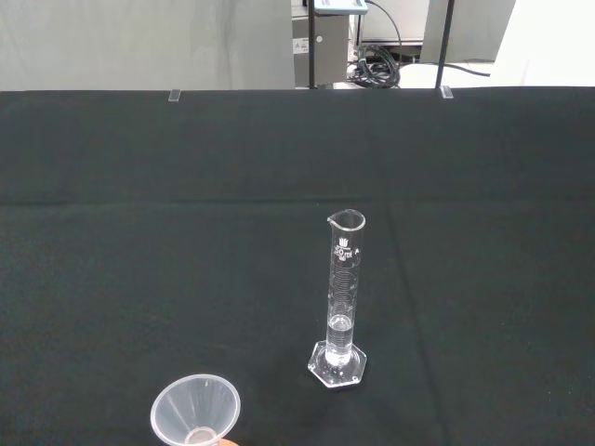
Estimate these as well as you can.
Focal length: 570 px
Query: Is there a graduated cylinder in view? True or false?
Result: true
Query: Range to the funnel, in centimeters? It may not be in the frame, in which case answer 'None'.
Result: 43.3 centimetres or so.
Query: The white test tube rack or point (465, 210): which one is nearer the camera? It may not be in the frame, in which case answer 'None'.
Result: None
